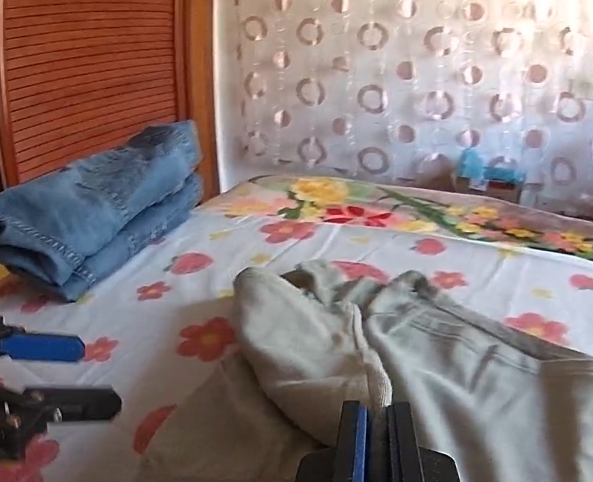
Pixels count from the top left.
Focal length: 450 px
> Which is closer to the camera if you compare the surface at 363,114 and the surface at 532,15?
the surface at 532,15
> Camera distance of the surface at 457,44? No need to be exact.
1.8 metres
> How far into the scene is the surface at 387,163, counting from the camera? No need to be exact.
2.0 metres
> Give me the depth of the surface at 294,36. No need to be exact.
2.0 metres
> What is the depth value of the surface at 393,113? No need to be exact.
1.9 metres
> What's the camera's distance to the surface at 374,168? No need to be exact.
2.0 metres
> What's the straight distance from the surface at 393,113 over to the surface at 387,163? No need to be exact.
0.2 metres
